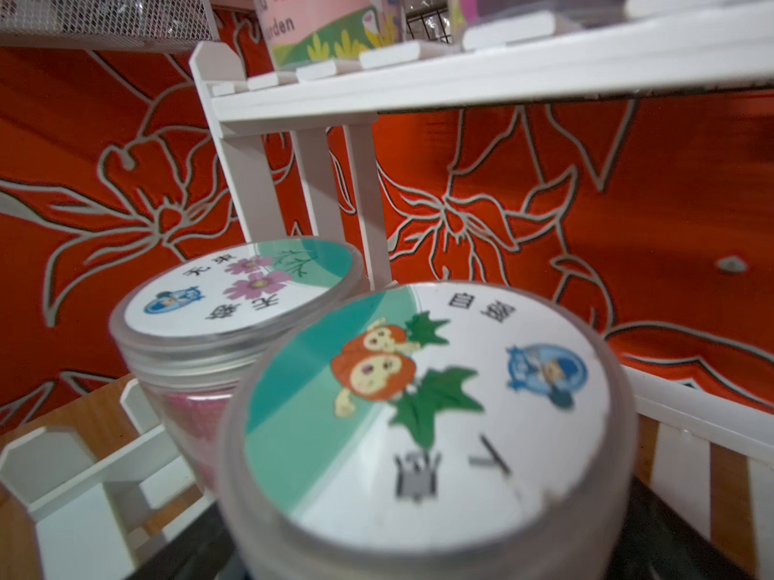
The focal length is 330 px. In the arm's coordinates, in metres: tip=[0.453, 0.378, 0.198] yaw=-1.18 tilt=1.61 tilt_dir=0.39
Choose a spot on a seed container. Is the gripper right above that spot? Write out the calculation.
Seed container: at (422, 402)
Going straight down, the gripper lands at: (437, 468)
Gap right in the image ~ 0.000 m
Gap up in the image ~ -0.016 m, after correcting for the viewing angle (in raw pixels, the point is above the landing spot)
Image right, in the arm's axes = (cos(yaw), sin(yaw)) = (cos(-1.18), sin(-1.18)) = (0.381, -0.925)
Image up, in the arm's axes = (-sin(yaw), cos(yaw)) = (0.925, 0.381)
Move = gap right * image right + gap up * image up = 0.000 * (0.381, -0.925) + (-0.016) * (0.925, 0.381) = (-0.015, -0.006) m
Target = tip + move = (0.453, 0.378) + (-0.015, -0.006) = (0.438, 0.372) m
Distance to move = sqrt((-0.015)**2 + (-0.006)**2) = 0.016 m
Lined up (within 0.02 m)? 0.016 < 0.02, so yes
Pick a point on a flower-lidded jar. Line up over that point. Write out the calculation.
Flower-lidded jar: at (238, 292)
Going straight down, the gripper lands at: (437, 468)
Gap right in the image ~ -0.066 m
Gap up in the image ~ 0.035 m
Image right, in the arm's axes = (cos(yaw), sin(yaw)) = (cos(-1.18), sin(-1.18)) = (0.381, -0.925)
Image up, in the arm's axes = (-sin(yaw), cos(yaw)) = (0.925, 0.381)
Move = gap right * image right + gap up * image up = -0.066 * (0.381, -0.925) + 0.035 * (0.925, 0.381) = (0.007, 0.074) m
Target = tip + move = (0.453, 0.378) + (0.007, 0.074) = (0.460, 0.452) m
Distance to move = sqrt(0.007**2 + 0.074**2) = 0.074 m
Lined up before the move (within 0.02 m)? 0.074 >= 0.02, so no
